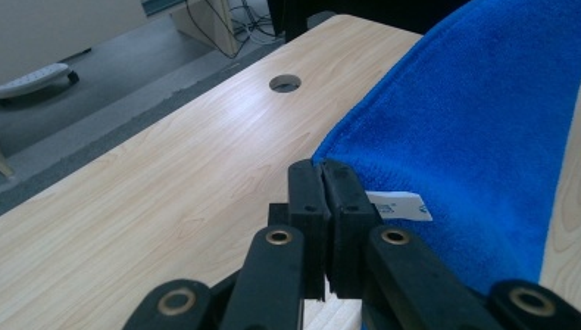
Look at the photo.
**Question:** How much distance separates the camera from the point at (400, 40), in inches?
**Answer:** 21.8 in

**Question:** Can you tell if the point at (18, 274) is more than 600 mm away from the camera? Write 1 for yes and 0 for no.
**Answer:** 0

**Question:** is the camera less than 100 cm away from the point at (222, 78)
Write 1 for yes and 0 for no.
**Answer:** 0

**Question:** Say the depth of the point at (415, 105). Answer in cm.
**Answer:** 15.8 cm

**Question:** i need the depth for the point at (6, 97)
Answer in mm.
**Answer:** 1512 mm

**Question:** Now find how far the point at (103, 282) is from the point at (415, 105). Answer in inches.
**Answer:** 12.2 in

